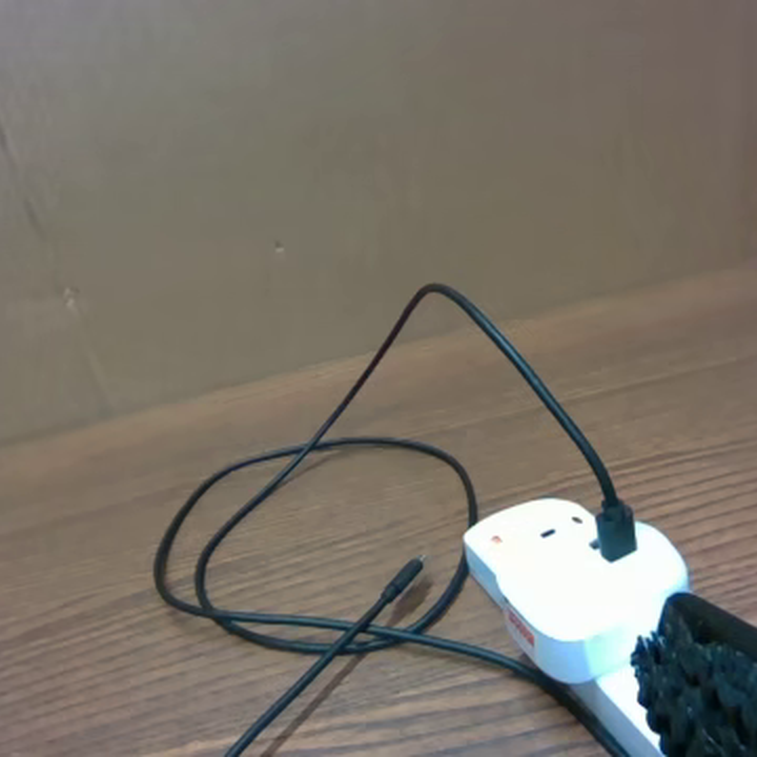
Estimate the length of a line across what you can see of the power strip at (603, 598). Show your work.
Actual size ~ 7.1 cm
Endpoints: (539, 667), (663, 536)
Apparent size = sqrt((663 - 539)**2 + (667 - 536)**2) = 180 px
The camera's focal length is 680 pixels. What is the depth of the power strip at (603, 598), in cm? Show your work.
Depth = focal length * actual size / apparent size = 680 * 7.1 / 180 = 26.8 cm
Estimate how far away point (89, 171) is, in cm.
56.5
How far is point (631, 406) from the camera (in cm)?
46.1
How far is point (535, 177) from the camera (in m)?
0.60
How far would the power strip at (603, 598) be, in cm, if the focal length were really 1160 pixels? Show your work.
Depth = focal length * actual size / apparent size = 1160 * 7.1 / 180 = 45.8 cm
